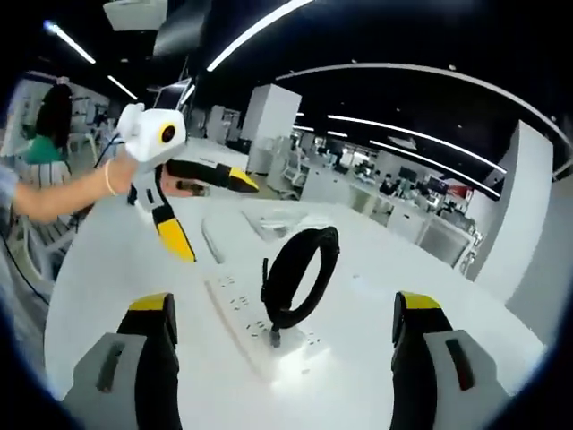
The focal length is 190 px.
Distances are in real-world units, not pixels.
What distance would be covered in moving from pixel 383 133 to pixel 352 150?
1.270 meters

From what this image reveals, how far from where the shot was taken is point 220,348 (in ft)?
0.587

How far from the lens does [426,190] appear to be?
3.732m

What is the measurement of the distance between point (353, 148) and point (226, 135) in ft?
11.658

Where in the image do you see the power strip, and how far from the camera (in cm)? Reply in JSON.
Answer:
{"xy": [235, 305], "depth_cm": 22.6}

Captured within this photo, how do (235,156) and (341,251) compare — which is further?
(235,156)

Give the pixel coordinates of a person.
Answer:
[40,134]

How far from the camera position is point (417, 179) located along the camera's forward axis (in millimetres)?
4240

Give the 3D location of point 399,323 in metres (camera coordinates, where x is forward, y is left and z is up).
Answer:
(0.073, -0.060, -0.057)

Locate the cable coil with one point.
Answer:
(301, 276)

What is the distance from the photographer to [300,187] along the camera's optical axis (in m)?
3.530

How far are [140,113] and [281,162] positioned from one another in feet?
12.530

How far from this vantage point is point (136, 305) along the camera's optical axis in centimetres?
7.0

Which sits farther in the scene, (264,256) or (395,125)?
(395,125)

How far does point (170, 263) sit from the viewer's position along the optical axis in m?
0.287

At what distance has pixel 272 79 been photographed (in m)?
3.880

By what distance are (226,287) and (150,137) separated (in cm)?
22.3

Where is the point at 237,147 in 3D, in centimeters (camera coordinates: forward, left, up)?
(442.5, 117.6, 166.9)

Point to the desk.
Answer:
[116,278]

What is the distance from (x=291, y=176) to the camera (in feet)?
11.231
